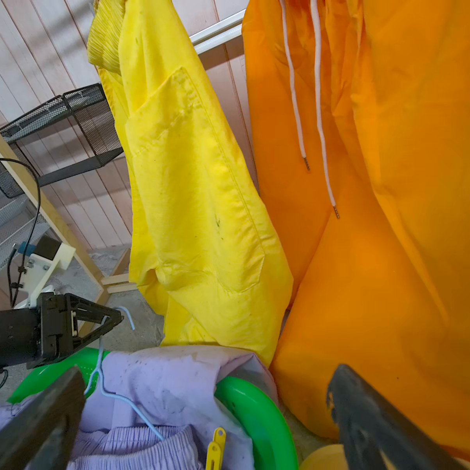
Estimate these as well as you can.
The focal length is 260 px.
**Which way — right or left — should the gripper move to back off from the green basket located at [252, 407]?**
left

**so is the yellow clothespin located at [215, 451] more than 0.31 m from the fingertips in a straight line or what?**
no

